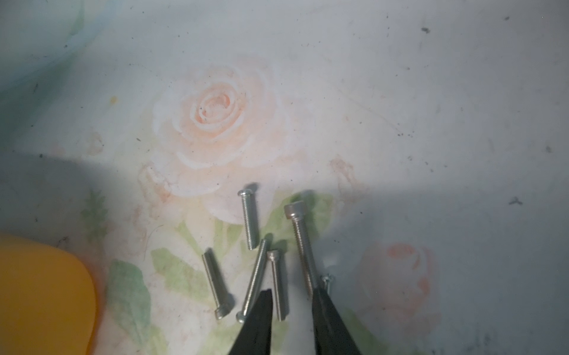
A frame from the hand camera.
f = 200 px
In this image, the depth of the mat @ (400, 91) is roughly 12.3 cm.
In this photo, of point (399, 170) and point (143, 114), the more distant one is point (143, 114).
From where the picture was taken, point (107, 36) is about 17.2 cm away.
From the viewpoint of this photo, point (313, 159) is 12.5 cm away.
